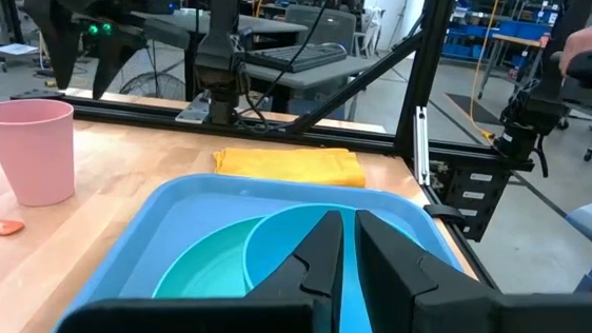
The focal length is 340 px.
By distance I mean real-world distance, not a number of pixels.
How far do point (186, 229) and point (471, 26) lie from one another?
5.42 m

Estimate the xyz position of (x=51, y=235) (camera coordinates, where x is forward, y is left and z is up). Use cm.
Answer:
(36.8, 25.6, -7.2)

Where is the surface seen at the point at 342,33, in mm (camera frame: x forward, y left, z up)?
(2151, -301, 852)

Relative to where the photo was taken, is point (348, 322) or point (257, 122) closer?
point (348, 322)

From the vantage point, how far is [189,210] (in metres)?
0.43

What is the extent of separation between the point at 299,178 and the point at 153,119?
12.61 inches

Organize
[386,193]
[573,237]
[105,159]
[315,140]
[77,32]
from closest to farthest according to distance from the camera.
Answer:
[77,32] → [386,193] → [105,159] → [315,140] → [573,237]

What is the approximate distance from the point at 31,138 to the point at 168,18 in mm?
856

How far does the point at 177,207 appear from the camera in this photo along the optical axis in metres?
0.43

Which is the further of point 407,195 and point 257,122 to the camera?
point 257,122

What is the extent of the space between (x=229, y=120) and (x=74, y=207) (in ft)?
1.03

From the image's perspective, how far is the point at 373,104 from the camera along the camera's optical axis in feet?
10.83

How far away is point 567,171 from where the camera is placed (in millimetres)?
2855

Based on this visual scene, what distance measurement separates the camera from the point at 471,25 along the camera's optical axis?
4.68 meters

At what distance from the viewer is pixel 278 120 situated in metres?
0.76

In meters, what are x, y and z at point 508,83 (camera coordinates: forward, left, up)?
(5.066, -3.287, 1.281)

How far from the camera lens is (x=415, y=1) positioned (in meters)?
4.66

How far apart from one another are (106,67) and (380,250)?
374 mm

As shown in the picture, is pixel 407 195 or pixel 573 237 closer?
pixel 407 195

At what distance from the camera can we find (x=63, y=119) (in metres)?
0.39

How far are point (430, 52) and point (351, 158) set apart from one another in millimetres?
232

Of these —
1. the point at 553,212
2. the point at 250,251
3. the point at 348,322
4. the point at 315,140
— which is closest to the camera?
the point at 250,251

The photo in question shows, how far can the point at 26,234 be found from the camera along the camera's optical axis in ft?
1.20
